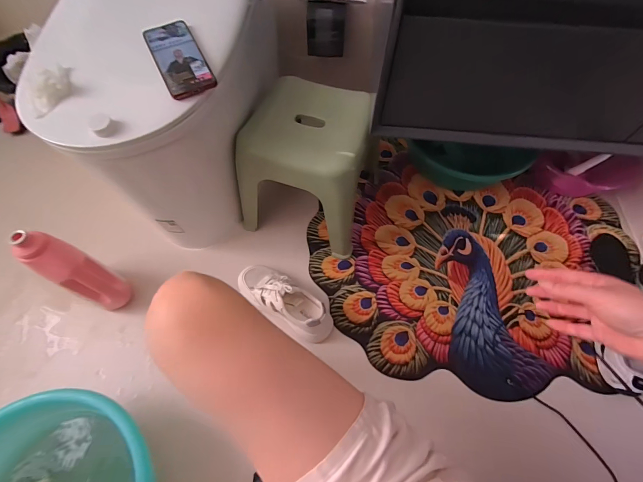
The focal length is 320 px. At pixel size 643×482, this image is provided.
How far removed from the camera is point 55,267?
607 millimetres

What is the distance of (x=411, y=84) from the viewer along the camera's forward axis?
3.113 feet

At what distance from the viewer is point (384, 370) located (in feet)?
2.366

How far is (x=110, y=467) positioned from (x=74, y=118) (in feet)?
2.176

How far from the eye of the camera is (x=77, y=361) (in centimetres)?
74.7

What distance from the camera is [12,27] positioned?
103.3 centimetres

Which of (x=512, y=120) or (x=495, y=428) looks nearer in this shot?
(x=495, y=428)

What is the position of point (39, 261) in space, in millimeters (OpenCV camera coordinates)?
(-524, 37, 590)

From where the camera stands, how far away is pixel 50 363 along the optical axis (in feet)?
2.413

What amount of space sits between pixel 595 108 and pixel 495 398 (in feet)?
2.172

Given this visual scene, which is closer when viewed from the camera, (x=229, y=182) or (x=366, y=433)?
(x=366, y=433)

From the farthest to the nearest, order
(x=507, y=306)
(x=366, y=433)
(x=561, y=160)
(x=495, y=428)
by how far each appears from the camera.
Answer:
(x=561, y=160) > (x=507, y=306) > (x=495, y=428) > (x=366, y=433)

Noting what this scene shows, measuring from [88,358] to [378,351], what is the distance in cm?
68.8

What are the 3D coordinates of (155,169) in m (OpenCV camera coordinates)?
(-0.342, -0.148, 0.653)

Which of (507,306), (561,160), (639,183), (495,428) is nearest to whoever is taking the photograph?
(495,428)

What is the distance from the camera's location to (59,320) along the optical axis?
0.819 metres

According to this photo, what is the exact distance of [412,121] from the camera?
3.386 ft

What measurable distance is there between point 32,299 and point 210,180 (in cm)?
63.6

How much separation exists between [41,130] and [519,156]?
3.650 feet

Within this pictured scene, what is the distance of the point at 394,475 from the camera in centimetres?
31.5

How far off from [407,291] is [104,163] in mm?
706

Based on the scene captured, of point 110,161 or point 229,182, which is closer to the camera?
point 110,161

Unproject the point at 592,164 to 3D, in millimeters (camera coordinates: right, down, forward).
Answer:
(753, -212, 881)
